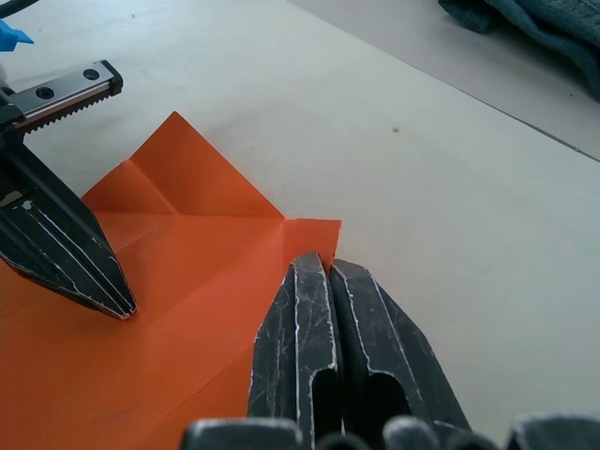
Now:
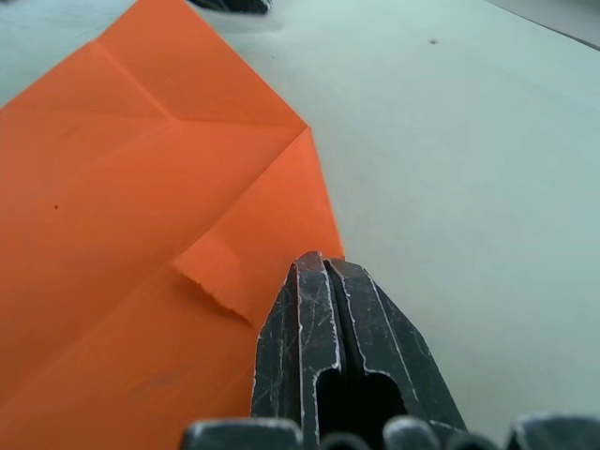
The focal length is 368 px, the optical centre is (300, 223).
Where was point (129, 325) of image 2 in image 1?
[95, 397]
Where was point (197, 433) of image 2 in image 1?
on the gripper
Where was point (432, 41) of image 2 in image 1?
[395, 130]
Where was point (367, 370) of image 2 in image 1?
on the gripper
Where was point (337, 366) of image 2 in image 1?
on the gripper
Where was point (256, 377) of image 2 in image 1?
on the gripper
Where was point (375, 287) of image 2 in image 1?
on the gripper
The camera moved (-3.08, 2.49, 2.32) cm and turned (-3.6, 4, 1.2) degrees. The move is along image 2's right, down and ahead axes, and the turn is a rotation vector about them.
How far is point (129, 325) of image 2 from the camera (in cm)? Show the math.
Same point in image 1: (95, 397)
Lens distortion: small
With the camera's turn undone = (95, 397) rotated by (3.6, -4, -1.2) degrees = (70, 381)
Shift in x = 70 - 129 = -59 px
Pixels from centre = 70 - 300 = -230 px
Depth = (focal length * move right - pixels from centre * move ahead) / shift = (368 * (-3.08) - (-230) * 2.32) / (-59) = (-1133.44 - (-533.6)) / (-59) = -599.84 / (-59) = 10.2 cm
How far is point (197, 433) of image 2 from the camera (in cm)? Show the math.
Same point in image 1: it moves with the camera, so can't triangulate
Estimated depth ≈ 4.5 cm
